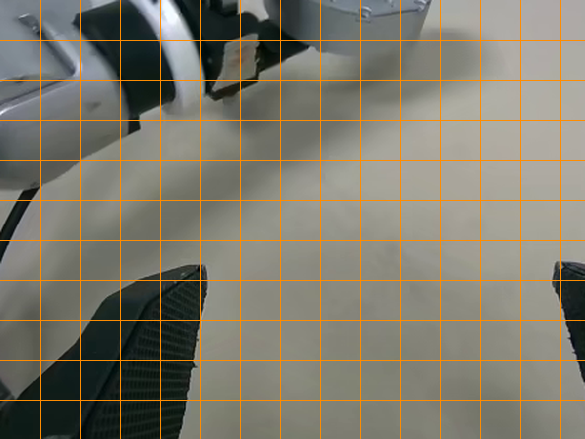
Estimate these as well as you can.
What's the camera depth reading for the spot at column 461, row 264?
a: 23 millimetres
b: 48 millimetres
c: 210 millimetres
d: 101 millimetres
c
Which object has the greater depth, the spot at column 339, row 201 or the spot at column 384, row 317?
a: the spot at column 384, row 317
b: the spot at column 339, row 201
b
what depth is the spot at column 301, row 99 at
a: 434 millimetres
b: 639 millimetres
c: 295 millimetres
c
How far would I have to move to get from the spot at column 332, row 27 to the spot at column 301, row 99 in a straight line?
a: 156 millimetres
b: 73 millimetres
b
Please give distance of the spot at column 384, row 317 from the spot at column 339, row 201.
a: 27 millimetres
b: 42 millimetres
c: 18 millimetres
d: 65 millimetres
d
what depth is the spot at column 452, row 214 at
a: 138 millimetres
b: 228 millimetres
b
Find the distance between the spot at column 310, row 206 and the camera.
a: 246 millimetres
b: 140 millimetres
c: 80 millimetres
a
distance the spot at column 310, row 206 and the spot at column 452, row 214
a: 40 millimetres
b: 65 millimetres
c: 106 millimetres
b
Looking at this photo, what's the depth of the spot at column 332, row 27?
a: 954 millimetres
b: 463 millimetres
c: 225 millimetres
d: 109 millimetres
c
